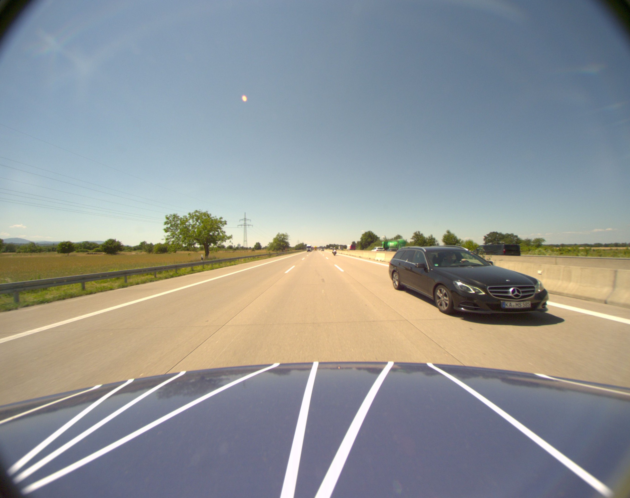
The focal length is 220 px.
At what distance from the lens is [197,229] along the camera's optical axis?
3427cm

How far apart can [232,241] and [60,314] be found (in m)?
38.8

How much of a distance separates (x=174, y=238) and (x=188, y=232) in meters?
3.11

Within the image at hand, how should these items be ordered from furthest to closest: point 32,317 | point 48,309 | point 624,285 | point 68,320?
point 48,309 > point 32,317 > point 68,320 > point 624,285

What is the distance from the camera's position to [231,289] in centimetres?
949

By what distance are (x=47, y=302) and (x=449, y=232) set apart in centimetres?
5888

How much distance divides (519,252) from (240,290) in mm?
26315

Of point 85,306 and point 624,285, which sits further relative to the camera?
point 85,306

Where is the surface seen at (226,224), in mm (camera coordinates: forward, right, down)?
(34717, -14003, -4296)

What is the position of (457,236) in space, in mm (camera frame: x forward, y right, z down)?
(49436, 31477, -3261)

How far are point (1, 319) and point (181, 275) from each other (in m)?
8.71

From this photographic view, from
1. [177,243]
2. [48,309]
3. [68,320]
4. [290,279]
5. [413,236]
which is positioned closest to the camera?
[68,320]

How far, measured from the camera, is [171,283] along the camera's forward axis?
11.8m

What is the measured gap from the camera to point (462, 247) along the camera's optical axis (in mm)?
46630

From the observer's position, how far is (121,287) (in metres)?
10.2

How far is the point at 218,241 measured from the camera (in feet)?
125

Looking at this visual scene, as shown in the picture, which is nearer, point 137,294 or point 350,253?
point 137,294

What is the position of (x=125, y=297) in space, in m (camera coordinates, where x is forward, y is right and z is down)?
(8.61, -7.43, 1.77)

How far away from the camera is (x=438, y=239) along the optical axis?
63.8 m

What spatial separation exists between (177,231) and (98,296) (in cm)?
2897

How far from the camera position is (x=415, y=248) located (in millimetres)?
67401

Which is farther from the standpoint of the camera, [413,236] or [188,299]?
[413,236]

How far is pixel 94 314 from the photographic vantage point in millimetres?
6327
